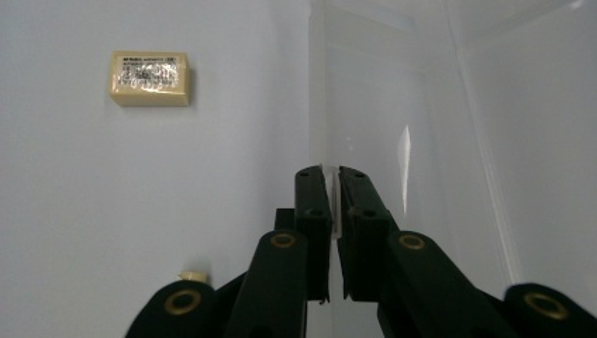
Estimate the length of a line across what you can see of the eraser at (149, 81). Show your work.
Real size ≈ 2.4 cm
Endpoints: (149, 52), (149, 106)
Apparent size = 106 - 52 = 54 px
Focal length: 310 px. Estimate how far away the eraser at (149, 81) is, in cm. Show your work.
Depth = focal length * real size / apparent size = 310 * 2.4 / 54 = 13.8 cm
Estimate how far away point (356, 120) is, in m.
0.112
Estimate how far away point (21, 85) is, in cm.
14.1
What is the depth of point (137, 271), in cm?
12.6
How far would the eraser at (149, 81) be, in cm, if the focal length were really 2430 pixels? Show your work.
Depth = focal length * real size / apparent size = 2430 * 2.4 / 54 = 108.0 cm
